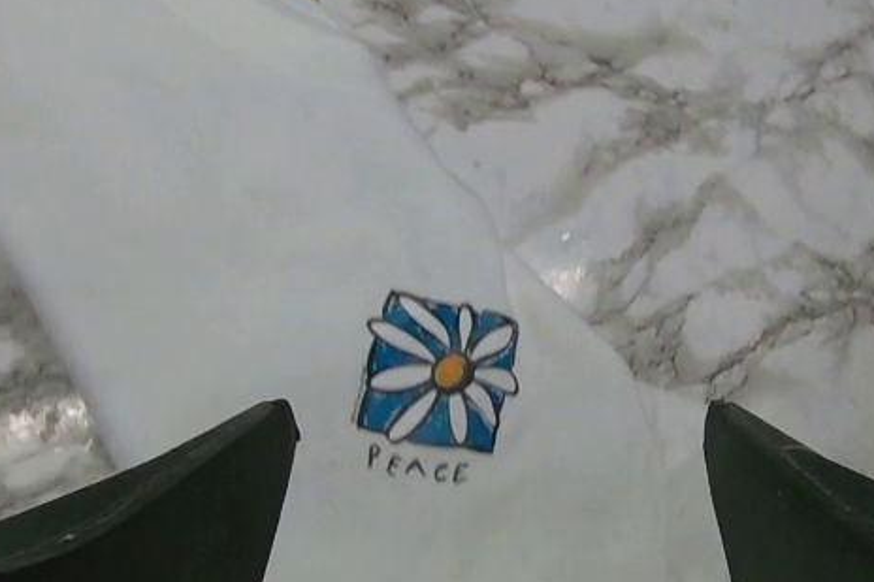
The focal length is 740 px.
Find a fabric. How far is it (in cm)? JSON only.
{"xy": [226, 219], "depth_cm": 34.6}
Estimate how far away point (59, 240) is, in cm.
31.7
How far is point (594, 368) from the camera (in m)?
0.399
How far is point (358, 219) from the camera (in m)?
0.362
